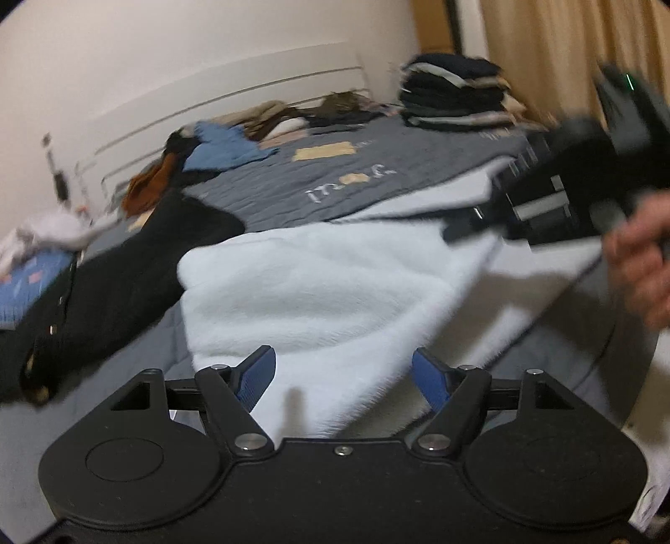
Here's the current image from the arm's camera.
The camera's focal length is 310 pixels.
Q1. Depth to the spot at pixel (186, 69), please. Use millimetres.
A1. About 1285 millimetres.

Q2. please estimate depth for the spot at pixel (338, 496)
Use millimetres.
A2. About 46 millimetres.

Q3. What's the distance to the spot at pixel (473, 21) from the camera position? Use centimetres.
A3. About 133.6 centimetres.

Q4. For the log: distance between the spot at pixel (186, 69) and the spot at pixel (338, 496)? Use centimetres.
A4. About 191.3 centimetres.

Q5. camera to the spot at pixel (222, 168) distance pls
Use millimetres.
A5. About 975 millimetres.

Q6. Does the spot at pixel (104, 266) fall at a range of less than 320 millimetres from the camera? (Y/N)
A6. N.

